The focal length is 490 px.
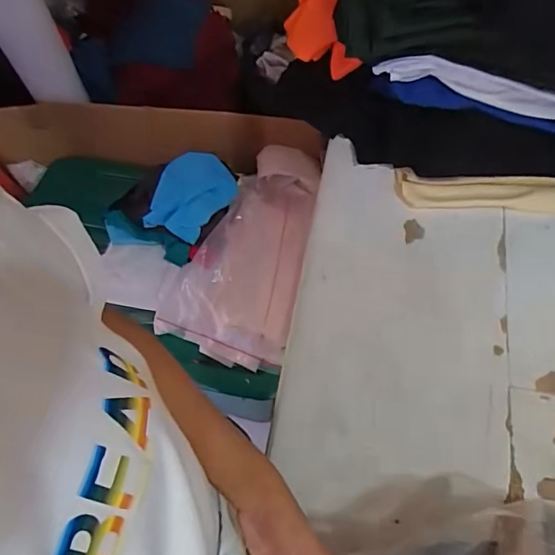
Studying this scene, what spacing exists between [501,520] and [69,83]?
1.099 meters

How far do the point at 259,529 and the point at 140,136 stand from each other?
0.915 meters

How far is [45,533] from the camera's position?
190mm

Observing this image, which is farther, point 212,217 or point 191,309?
point 212,217

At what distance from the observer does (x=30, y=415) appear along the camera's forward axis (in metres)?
0.197

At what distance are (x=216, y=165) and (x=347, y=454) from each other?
0.652 m

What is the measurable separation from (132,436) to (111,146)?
0.984 meters

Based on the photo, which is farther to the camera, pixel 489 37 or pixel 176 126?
pixel 176 126

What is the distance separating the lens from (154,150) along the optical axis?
1086 millimetres

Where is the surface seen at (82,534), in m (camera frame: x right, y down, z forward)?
(-0.083, 0.109, 0.205)

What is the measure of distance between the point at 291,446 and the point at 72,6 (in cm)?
123.7

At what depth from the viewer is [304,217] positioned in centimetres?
91.4

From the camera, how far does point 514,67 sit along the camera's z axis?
548 millimetres

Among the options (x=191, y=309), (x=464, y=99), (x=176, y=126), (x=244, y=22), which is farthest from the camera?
(x=244, y=22)

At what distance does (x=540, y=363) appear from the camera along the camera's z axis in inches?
19.63

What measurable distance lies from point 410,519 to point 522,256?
31.5 cm

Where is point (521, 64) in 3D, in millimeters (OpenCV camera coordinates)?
(267, -233, 545)

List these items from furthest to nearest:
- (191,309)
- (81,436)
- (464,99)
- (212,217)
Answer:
(212,217) → (191,309) → (464,99) → (81,436)

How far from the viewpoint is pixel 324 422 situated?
18.41 inches

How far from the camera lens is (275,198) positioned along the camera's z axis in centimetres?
100.0

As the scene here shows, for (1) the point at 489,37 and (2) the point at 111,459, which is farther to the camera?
(1) the point at 489,37

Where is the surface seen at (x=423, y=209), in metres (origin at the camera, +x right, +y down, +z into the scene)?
(0.175, -0.082, 0.592)

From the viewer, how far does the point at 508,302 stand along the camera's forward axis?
1.743 feet
